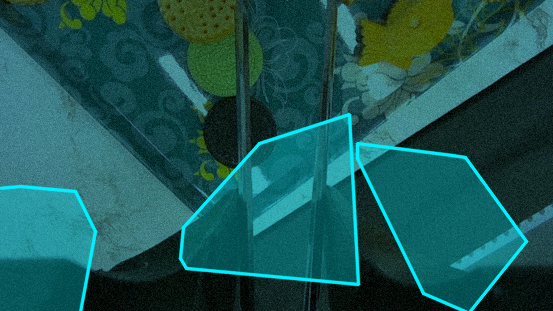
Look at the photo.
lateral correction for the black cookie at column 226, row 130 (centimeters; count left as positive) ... 3.4
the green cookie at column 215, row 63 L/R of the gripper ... left
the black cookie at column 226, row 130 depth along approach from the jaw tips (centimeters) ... 7.1
